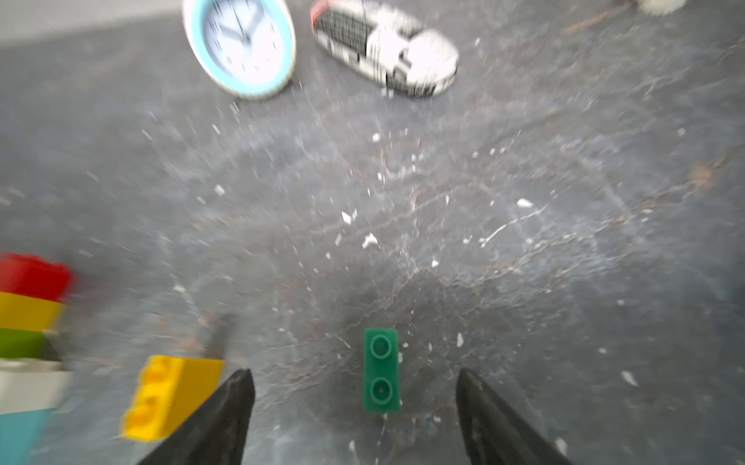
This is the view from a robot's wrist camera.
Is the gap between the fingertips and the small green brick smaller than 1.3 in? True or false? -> True
